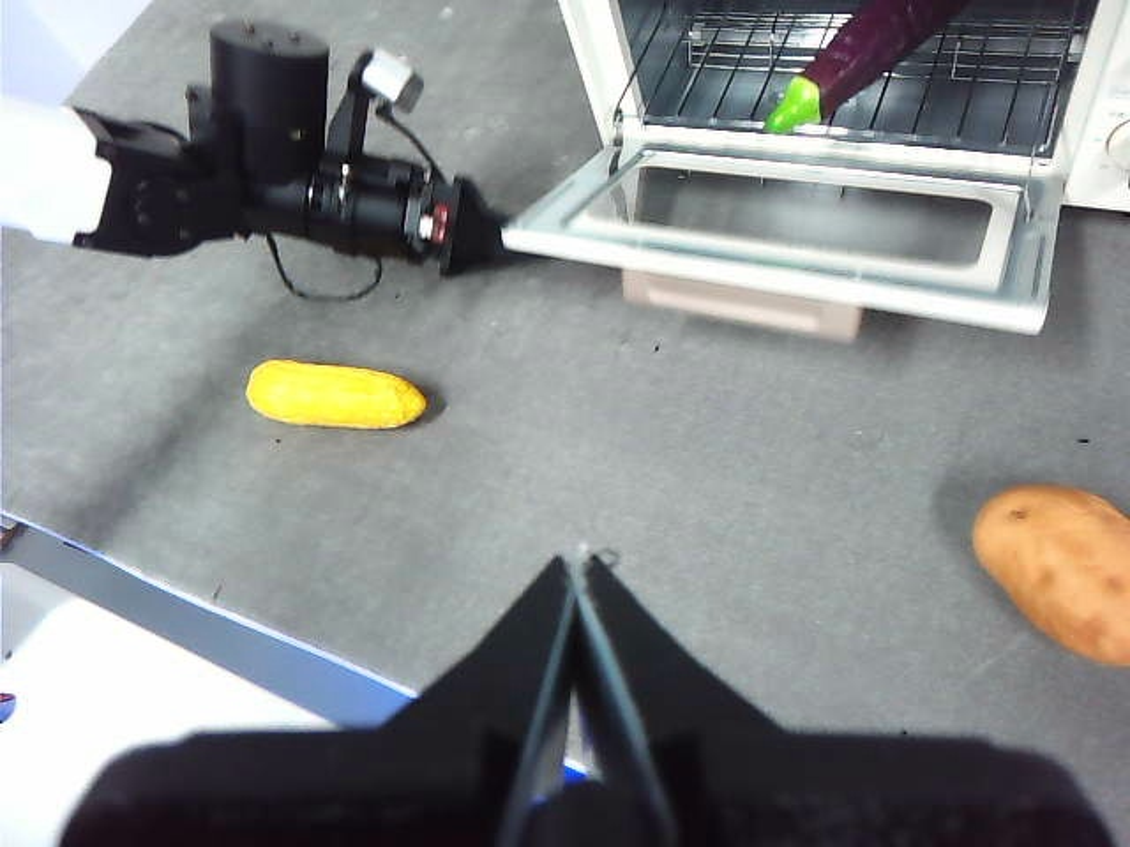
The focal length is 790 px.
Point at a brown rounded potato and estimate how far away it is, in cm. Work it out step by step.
Pixel: (1060, 569)
Endpoints: (1050, 484), (1050, 637)
Size in the image = 637 - 484 = 153 px
Physical size ≈ 7.1 cm
Distance = focal length · physical size / size in the image = 790 · 7.1 / 153 = 36.7 cm
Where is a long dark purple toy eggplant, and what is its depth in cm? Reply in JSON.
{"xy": [874, 53], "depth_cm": 44.2}
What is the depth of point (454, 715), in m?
0.081
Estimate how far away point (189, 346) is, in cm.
64.6
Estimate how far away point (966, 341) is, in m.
0.477
